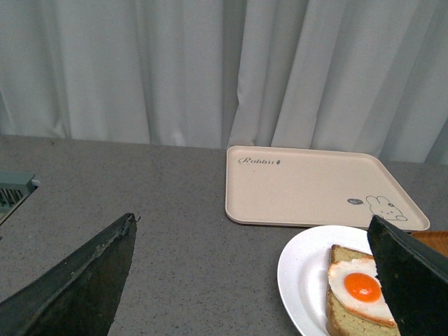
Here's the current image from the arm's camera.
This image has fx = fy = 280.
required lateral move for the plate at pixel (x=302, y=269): right
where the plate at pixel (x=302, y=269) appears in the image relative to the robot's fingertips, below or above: below
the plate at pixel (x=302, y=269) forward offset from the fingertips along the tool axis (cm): 20
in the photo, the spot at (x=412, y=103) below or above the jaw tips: above
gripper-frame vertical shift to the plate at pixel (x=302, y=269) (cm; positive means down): 25
